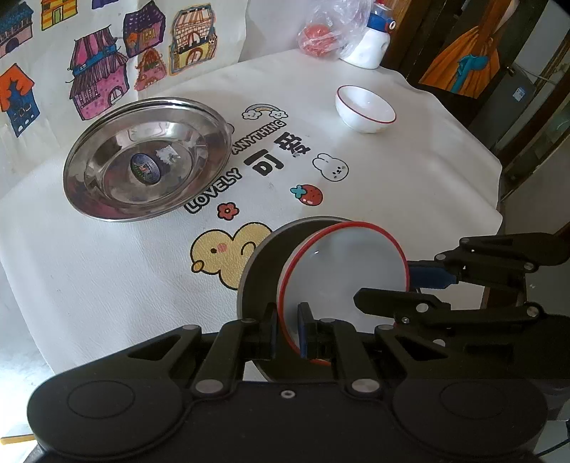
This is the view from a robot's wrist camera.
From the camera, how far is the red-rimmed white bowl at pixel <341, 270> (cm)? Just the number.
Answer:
16.2
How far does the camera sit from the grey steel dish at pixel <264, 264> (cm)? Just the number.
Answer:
16.2
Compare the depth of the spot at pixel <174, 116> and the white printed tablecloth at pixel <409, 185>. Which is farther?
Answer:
white printed tablecloth at pixel <409, 185>
